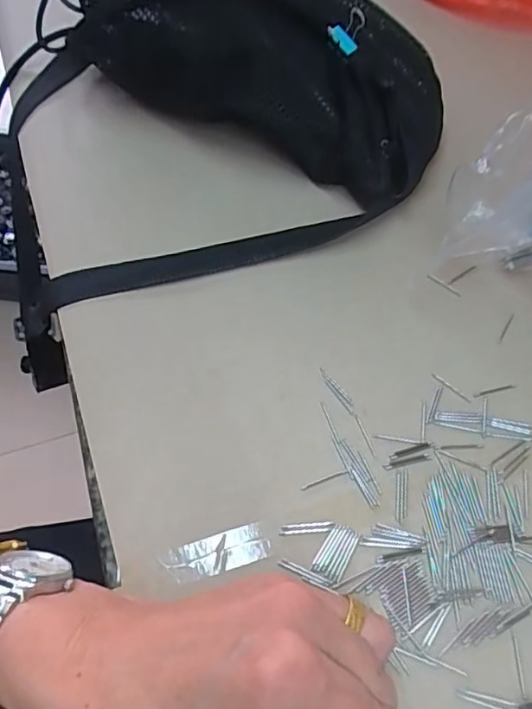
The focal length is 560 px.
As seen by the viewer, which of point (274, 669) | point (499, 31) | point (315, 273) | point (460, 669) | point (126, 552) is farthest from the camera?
point (499, 31)

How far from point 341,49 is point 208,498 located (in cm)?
27.9

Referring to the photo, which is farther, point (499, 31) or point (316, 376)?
point (499, 31)

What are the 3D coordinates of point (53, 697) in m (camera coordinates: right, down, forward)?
(-0.071, 0.115, 0.185)

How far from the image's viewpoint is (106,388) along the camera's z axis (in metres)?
0.307

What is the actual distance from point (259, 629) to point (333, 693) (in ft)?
0.097

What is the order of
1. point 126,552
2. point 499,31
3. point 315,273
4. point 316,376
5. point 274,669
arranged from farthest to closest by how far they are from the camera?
1. point 499,31
2. point 315,273
3. point 316,376
4. point 126,552
5. point 274,669

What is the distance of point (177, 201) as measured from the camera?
480 millimetres

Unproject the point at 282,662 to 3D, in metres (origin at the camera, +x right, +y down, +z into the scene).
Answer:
(0.005, 0.094, 0.167)

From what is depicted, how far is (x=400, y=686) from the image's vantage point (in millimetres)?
229

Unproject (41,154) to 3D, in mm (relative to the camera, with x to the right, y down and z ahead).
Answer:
(-180, -160, 452)

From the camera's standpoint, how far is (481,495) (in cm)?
27.1

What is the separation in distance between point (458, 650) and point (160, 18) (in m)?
0.411

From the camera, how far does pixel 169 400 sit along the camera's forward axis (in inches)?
12.13

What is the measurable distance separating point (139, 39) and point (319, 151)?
0.516ft

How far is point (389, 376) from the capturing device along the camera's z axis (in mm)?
305

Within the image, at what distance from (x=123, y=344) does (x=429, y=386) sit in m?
0.172

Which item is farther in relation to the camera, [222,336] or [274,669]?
[222,336]

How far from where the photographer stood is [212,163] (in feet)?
1.436

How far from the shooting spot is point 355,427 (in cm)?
29.1

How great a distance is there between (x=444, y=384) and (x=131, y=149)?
300mm

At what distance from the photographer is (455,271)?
0.342 meters

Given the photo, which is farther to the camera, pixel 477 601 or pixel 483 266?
pixel 483 266
